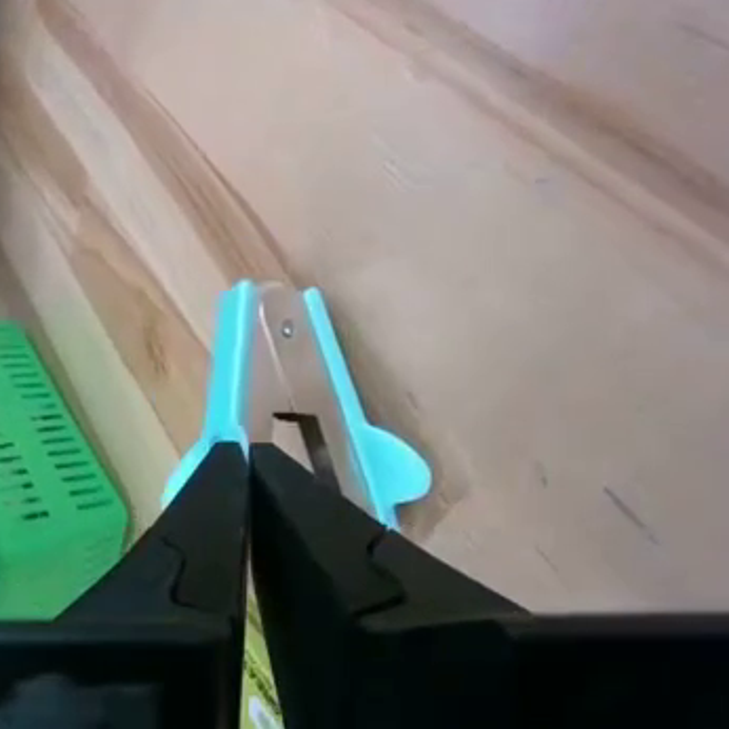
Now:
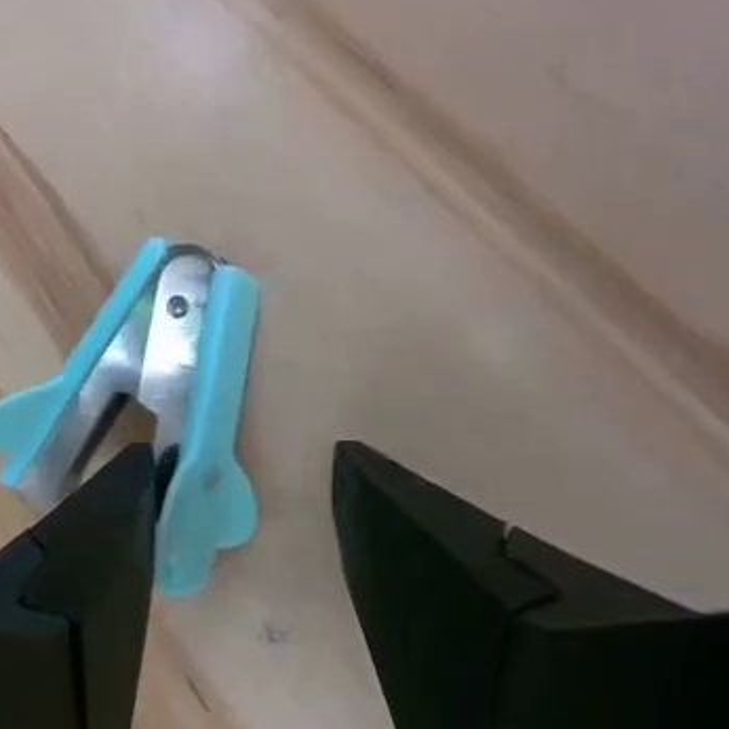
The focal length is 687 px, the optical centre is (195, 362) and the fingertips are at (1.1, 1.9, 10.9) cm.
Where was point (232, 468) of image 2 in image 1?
[379, 434]
